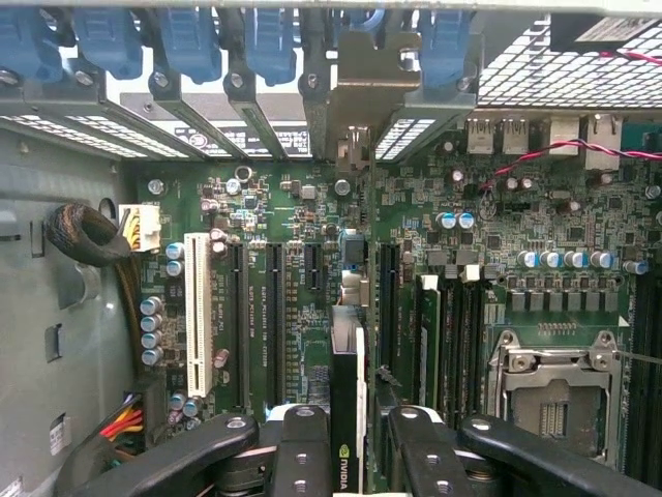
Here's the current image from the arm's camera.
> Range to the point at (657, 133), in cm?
21.5 centimetres
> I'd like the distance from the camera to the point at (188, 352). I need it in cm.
21.4 centimetres
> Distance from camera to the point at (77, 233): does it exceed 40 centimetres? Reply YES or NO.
NO
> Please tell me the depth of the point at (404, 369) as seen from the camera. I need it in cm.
22.6 centimetres
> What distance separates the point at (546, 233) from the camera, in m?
0.223 metres
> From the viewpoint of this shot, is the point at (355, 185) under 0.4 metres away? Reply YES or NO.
YES
